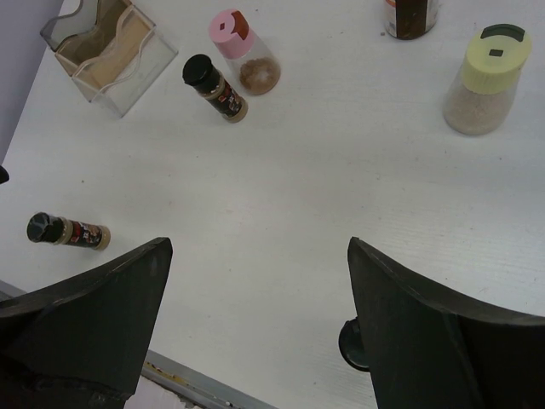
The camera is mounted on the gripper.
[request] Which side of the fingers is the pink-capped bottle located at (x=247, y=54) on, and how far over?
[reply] For the fingers to line up with the pink-capped bottle located at (x=247, y=54), the hand should shift 28 millimetres left.
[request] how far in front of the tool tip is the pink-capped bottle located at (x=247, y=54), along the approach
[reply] The gripper's remaining advance to be level with the pink-capped bottle located at (x=247, y=54) is 331 millimetres.
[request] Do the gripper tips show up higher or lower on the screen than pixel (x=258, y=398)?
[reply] The gripper tips are higher in the picture.
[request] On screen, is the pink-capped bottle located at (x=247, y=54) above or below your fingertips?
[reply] The pink-capped bottle located at (x=247, y=54) appears above the fingertips in the photo.
